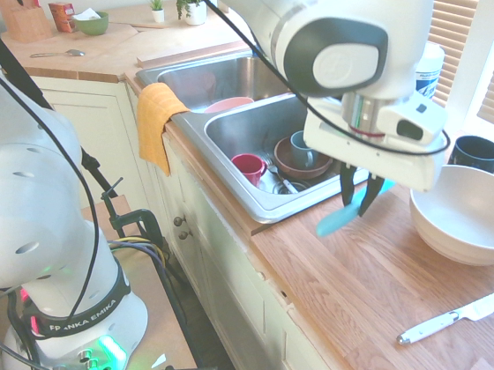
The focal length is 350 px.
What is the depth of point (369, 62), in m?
0.351
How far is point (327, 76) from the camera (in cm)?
35.0
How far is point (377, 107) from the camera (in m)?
0.408
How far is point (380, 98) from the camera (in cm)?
40.3
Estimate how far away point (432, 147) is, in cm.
41.0
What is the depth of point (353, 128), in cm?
45.8
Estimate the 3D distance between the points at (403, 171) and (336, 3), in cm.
22.8
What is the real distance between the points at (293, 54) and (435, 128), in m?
0.187
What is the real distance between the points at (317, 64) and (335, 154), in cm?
19.9
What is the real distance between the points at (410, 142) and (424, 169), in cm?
4.2
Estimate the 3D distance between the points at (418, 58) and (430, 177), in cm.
14.5
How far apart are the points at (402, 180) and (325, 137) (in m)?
0.122
